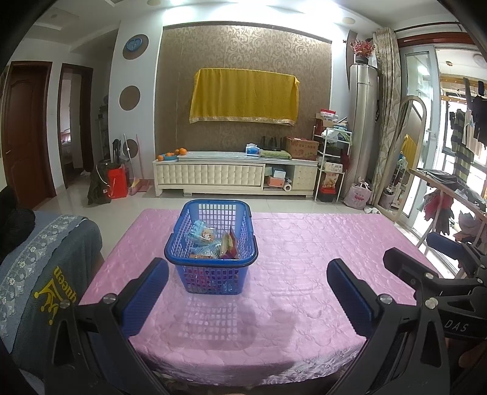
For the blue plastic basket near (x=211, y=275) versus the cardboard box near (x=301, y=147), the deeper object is the cardboard box.
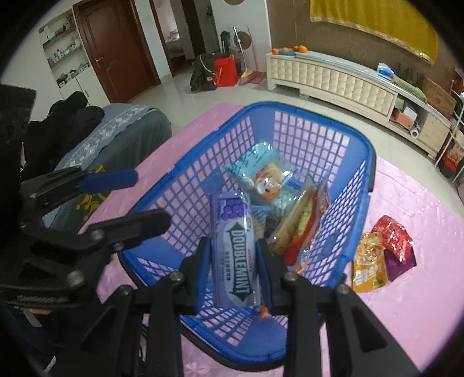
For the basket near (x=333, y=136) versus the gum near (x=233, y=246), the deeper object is the basket.
